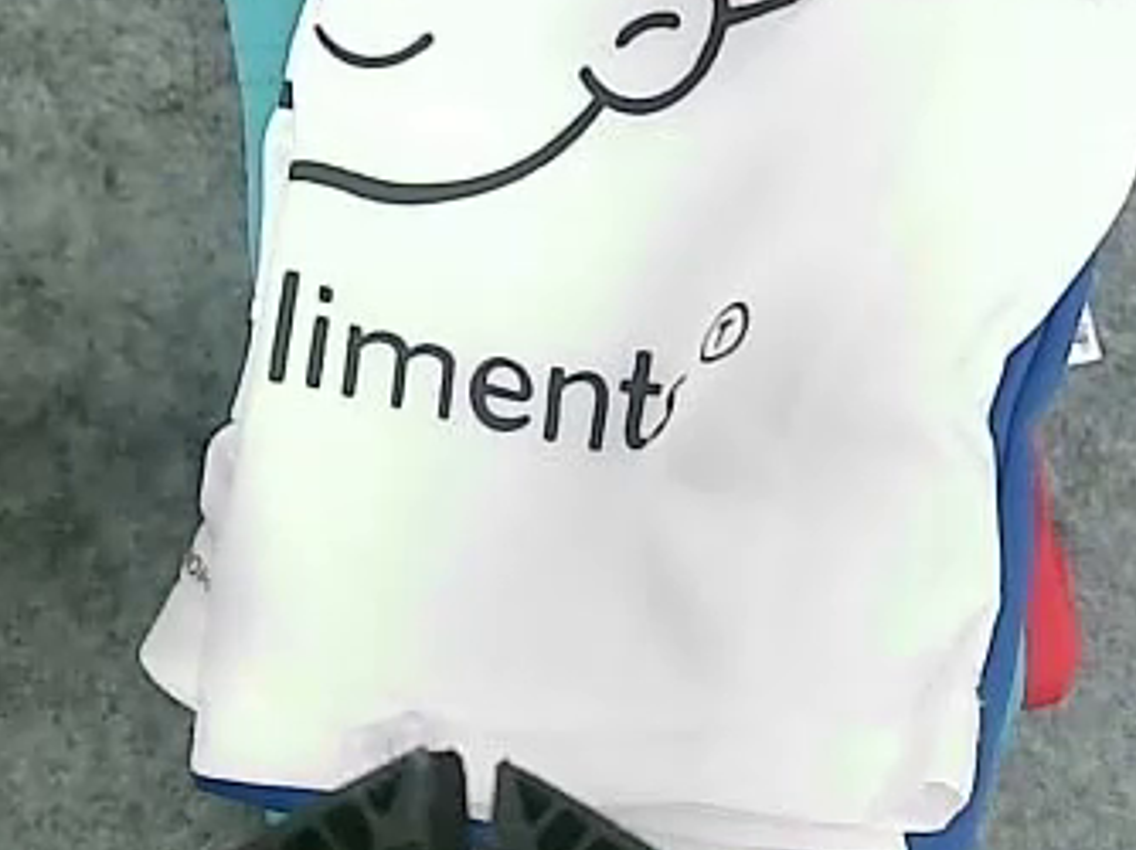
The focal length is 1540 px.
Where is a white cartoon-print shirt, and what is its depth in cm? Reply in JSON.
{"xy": [641, 348], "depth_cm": 26.1}
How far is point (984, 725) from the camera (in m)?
0.257
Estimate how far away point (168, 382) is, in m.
0.301
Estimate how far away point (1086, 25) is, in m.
0.250
